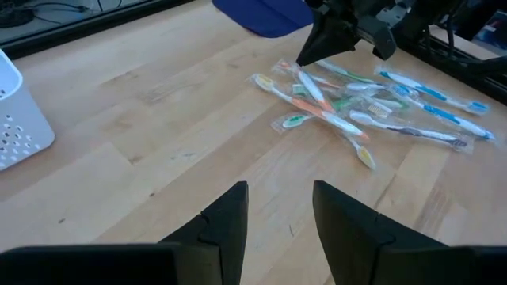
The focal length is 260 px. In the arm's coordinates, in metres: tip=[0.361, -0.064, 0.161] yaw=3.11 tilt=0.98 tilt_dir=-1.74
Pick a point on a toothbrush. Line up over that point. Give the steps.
Toothbrush: pixel (261, 79)
Where the gripper would land: (231, 265)
Gap right in the picture ≈ 0.031 m
Gap up in the picture ≈ 0.272 m
Picture right, in the arm's axes = (cos(yaw), sin(yaw)) = (cos(3.11), sin(3.11)) = (-1.000, 0.032)
Picture up, in the arm's axes = (-sin(yaw), cos(yaw)) = (-0.032, -1.000)
Move = gap right * picture right + gap up * picture up = 0.031 * (-1.000, 0.032) + 0.272 * (-0.032, -1.000) = (-0.040, -0.271) m
New position = tip + move = (0.361, -0.064) + (-0.040, -0.271) = (0.321, -0.335) m
Distance to move = sqrt((-0.040)^2 + (-0.271)^2) = 0.274 m
Lined up to begin with (within 0.02 m)? 0.274 >= 0.02, so no
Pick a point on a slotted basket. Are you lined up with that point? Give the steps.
Slotted basket: pixel (27, 134)
Where the gripper would land: (231, 265)
Gap right in the picture ≈ -0.217 m
Gap up in the picture ≈ 0.108 m
Picture right, in the arm's axes = (cos(yaw), sin(yaw)) = (cos(3.11), sin(3.11)) = (-1.000, 0.032)
Picture up, in the arm's axes = (-sin(yaw), cos(yaw)) = (-0.032, -1.000)
Move = gap right * picture right + gap up * picture up = -0.217 * (-1.000, 0.032) + 0.108 * (-0.032, -1.000) = (0.214, -0.115) m
New position = tip + move = (0.361, -0.064) + (0.214, -0.115) = (0.575, -0.179) m
Distance to move = sqrt(0.214^2 + (-0.115)^2) = 0.243 m
Lined up (within 0.02 m)? 0.243 >= 0.02, so no
